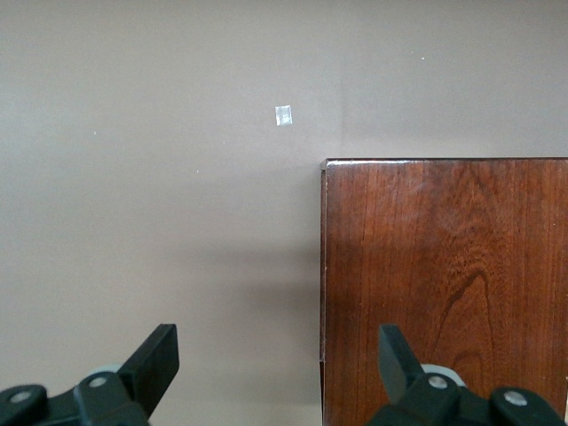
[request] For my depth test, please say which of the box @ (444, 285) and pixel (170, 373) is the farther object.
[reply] the box @ (444, 285)
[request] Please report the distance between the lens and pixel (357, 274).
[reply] roughly 14.0 inches
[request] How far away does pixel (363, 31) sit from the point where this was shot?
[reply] roughly 20.5 inches
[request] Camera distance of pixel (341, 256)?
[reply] roughly 13.9 inches
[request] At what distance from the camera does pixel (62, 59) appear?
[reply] roughly 21.6 inches
